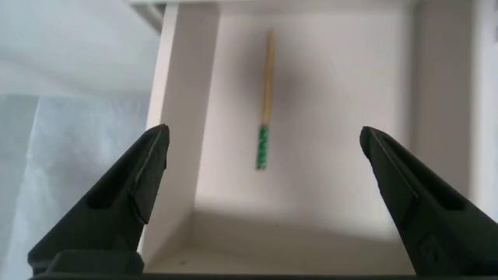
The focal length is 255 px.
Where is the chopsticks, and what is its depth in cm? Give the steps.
Position in the image: (265, 101)
Edges: (260, 169), (272, 33)
Span in the image = √((272 - 260)² + (169 - 33)²) = 137 px
Real span ≈ 22.1 cm
Distance = focal length · real span / span in the image = 255 · 22.1 / 137 = 41.1 cm
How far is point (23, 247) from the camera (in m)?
0.972
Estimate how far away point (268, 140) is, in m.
0.416
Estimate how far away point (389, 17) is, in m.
0.376
